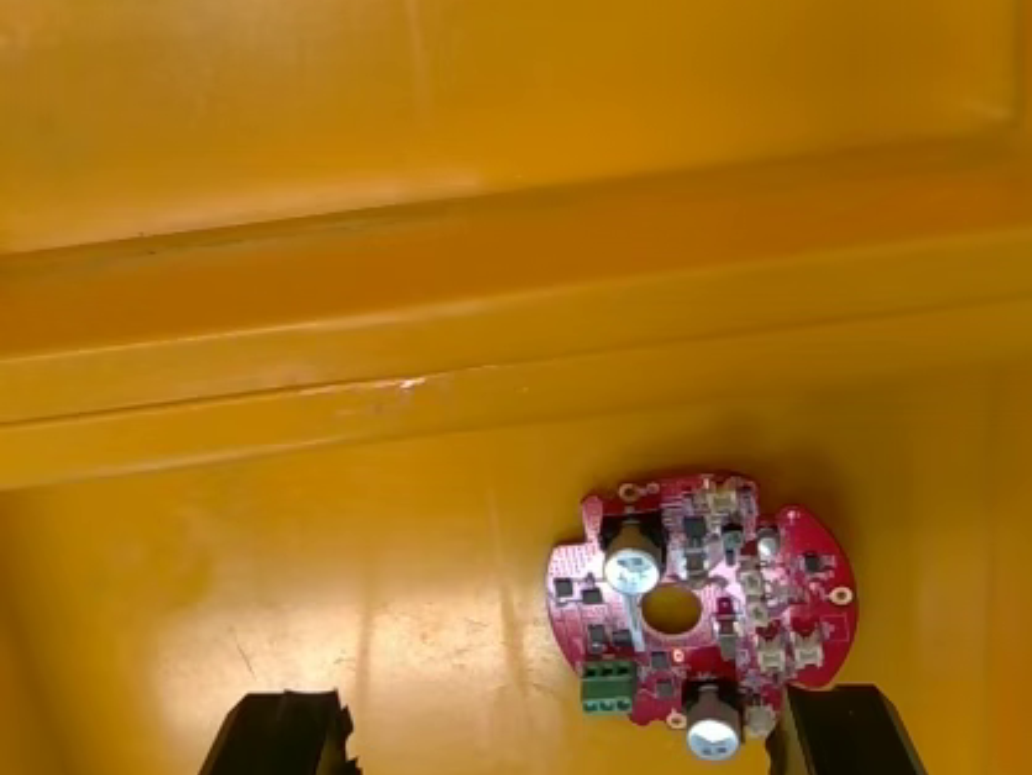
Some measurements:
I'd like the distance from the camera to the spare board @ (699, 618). 290 millimetres
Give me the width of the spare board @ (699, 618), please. 92 millimetres
